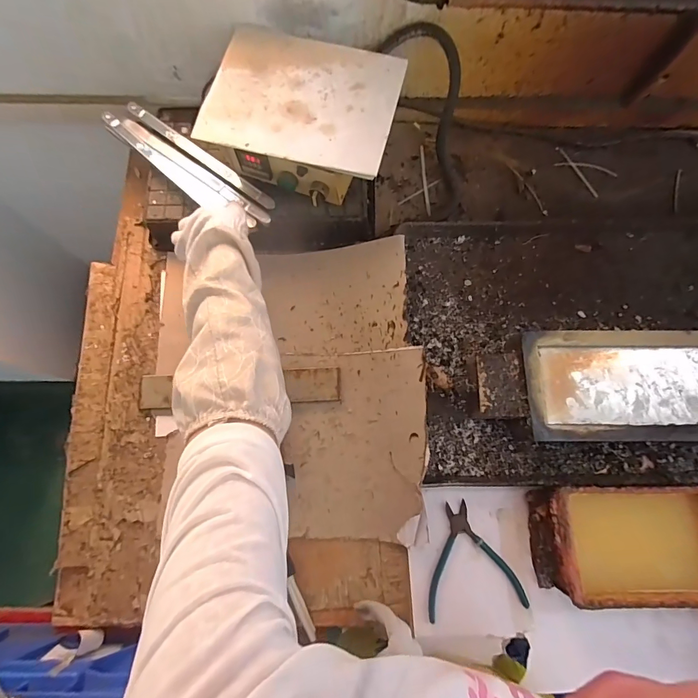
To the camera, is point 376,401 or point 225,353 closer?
point 225,353

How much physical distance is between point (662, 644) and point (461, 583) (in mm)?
258

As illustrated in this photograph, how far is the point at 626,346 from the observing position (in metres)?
0.505

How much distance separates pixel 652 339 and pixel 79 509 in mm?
821

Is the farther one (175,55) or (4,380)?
(4,380)

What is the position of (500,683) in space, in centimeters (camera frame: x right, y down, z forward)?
(10.2, 22.6, 26.2)

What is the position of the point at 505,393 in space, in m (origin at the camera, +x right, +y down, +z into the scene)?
(0.201, 0.057, 0.495)

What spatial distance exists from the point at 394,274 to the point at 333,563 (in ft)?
1.369

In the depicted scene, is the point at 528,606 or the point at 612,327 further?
the point at 612,327

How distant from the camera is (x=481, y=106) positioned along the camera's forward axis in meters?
0.689

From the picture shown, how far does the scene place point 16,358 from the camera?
1079mm

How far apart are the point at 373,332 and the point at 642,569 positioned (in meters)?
0.472

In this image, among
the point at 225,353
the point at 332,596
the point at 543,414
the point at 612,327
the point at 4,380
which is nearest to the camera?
the point at 225,353

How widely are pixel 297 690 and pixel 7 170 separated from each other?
1.257 meters

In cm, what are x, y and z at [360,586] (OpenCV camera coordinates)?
(1.6, 32.6, 53.1)

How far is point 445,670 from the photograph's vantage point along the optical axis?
24.6cm

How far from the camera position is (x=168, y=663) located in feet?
0.537

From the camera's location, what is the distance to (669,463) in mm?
535

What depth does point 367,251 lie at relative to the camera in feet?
1.930

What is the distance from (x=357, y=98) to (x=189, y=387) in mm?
458

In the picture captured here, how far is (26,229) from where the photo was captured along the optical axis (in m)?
1.031

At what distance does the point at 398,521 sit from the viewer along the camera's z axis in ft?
1.785

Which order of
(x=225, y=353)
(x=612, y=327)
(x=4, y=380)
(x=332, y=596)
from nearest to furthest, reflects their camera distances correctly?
1. (x=225, y=353)
2. (x=332, y=596)
3. (x=612, y=327)
4. (x=4, y=380)
